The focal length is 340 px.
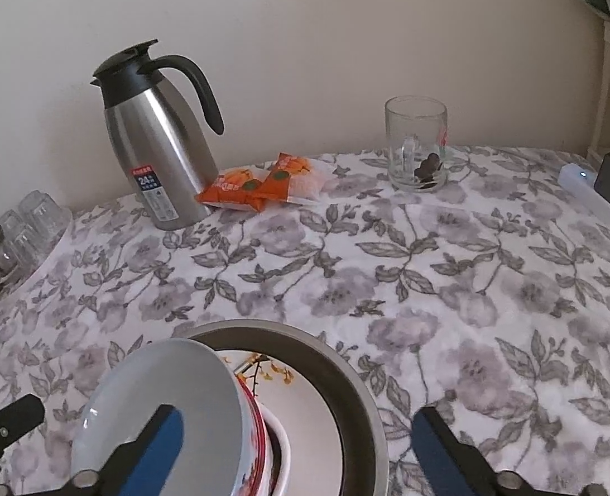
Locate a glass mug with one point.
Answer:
[416,145]

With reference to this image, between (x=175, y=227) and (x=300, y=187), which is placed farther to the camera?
(x=175, y=227)

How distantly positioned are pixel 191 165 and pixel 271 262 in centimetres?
18.6

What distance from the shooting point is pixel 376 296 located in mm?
338

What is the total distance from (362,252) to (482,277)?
0.137 m

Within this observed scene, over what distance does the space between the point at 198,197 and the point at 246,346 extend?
281 millimetres

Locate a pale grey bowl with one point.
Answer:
(206, 433)

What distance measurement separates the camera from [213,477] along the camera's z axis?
108 mm

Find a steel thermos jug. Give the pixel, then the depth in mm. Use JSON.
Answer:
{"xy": [153, 145], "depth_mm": 409}

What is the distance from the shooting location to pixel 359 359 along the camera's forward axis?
291mm

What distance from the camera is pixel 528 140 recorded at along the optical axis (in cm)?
53.0

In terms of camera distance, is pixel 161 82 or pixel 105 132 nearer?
pixel 161 82

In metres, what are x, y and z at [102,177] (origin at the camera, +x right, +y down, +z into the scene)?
(-0.415, -0.166, 0.618)

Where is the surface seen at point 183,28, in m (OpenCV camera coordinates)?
(-0.183, -0.362, 0.444)

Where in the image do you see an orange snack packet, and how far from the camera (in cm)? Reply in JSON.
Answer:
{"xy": [269, 186], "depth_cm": 45.5}

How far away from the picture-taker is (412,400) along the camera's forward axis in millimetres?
253

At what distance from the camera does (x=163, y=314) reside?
0.376 meters

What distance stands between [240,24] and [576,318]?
58.5 centimetres

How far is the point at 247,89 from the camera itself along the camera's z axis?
0.522 meters

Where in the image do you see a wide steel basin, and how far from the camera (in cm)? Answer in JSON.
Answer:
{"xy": [359, 423], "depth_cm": 19.6}

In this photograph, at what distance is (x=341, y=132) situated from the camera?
1.863ft

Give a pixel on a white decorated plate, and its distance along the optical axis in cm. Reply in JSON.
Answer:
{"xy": [310, 452], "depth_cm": 19.1}

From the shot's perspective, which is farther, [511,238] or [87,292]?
[87,292]
